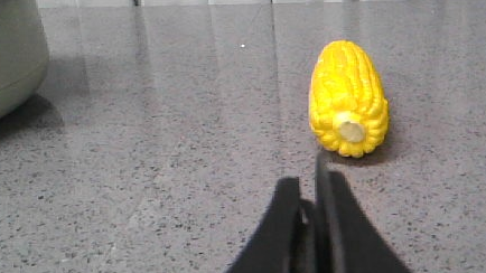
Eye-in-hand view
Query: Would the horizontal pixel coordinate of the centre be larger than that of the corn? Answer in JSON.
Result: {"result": "no"}
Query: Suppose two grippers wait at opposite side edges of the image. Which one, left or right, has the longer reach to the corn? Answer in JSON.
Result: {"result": "left"}
